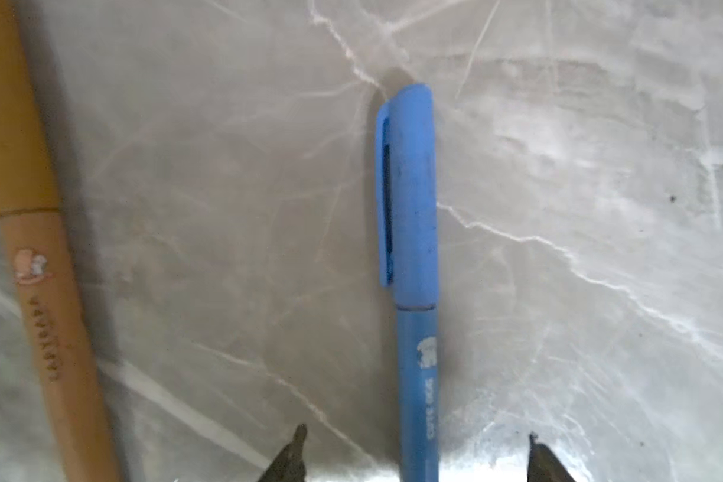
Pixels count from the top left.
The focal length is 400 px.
Query: To grab the brown pen seen at (61, 361), should the gripper head right or left in the camera's view? Format: JSON
Result: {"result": "left"}
Query: If a sheet slid horizontally across the camera's lens and covered the blue pen seen at (417, 386) before the brown pen seen at (61, 361), which side did it come in from, right or left? Format: JSON
Result: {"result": "right"}
